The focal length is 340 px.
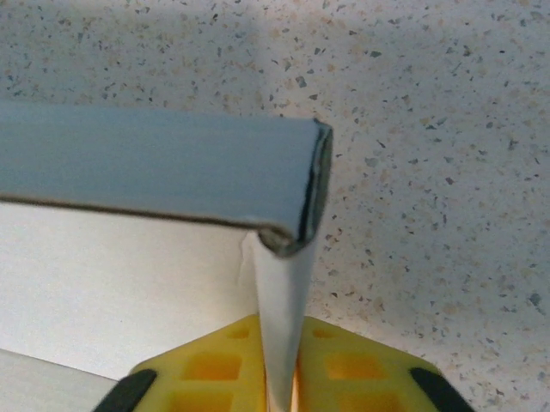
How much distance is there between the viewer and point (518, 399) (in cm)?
11.4

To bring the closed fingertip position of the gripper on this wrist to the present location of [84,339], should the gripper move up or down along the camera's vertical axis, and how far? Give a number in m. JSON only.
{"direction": "down", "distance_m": 0.021}

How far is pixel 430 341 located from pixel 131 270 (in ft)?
0.37

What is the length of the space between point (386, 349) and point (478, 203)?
0.236 ft

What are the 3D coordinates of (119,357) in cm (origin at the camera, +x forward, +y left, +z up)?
(14.0, 6.6, -6.2)

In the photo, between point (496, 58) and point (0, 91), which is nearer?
point (496, 58)

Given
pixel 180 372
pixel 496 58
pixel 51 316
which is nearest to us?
pixel 180 372

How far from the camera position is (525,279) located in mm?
113

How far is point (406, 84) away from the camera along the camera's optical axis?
119 millimetres

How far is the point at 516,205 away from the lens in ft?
0.37

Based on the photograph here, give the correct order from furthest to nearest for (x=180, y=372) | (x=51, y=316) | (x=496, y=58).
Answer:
1. (x=51, y=316)
2. (x=496, y=58)
3. (x=180, y=372)

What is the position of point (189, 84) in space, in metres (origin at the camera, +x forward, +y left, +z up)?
(0.136, 0.035, 0.051)

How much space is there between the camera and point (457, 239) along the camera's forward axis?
4.60 inches

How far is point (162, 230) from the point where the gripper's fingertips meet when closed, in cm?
5.5

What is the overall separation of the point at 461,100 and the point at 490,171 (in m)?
0.03

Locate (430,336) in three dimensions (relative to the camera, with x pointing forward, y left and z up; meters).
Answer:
(0.119, -0.055, -0.046)

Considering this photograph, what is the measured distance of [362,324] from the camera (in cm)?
12.4

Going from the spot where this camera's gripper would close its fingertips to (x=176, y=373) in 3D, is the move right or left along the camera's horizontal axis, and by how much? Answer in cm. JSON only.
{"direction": "left", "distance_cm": 2.0}

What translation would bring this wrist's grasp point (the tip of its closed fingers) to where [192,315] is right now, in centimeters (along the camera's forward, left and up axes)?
(3.5, 3.3, -0.6)

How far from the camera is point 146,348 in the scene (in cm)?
13.6

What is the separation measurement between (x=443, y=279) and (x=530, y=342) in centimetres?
3.5

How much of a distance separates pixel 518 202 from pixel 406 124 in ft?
0.15

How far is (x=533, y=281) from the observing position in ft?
0.37

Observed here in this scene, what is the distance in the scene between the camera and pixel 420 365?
64 mm

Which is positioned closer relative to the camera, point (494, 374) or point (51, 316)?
point (494, 374)

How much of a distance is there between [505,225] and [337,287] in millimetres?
62

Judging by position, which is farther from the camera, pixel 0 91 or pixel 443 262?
pixel 0 91
